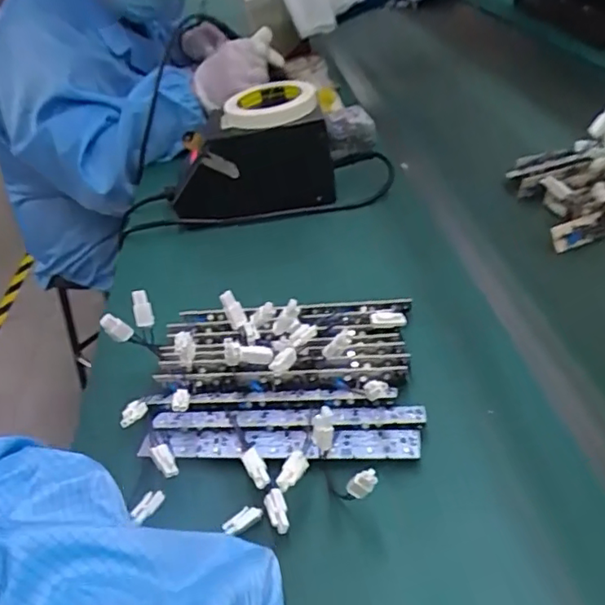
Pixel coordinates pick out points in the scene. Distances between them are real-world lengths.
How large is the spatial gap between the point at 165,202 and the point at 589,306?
1.609 feet

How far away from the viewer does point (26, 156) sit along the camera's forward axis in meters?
0.963

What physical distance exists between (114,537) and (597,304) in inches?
17.23

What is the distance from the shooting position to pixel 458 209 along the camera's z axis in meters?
0.637

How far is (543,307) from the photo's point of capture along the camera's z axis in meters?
0.523

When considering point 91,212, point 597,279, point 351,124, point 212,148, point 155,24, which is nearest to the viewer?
point 597,279

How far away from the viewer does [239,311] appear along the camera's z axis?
1.277ft

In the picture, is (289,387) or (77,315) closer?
(289,387)

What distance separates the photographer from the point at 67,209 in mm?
1063

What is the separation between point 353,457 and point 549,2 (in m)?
1.193

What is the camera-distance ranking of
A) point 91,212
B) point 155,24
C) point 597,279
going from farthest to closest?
point 155,24 → point 91,212 → point 597,279

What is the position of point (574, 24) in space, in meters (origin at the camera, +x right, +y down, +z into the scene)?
(0.528, -0.540, 1.100)

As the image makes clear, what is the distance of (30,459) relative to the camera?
32.7cm

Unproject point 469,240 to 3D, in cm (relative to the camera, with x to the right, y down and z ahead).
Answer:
(17.8, -6.6, 60.6)

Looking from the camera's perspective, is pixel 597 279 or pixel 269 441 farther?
pixel 597 279

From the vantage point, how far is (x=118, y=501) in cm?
32.2

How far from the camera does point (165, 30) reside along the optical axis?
1.152 metres

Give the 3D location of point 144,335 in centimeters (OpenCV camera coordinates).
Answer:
(-11.5, 2.4, 41.3)

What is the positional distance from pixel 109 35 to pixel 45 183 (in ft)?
0.922

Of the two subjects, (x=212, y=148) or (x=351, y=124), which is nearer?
(x=212, y=148)

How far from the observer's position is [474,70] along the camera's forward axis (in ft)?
3.052

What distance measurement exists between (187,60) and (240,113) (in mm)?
799

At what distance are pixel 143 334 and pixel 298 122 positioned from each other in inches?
12.60
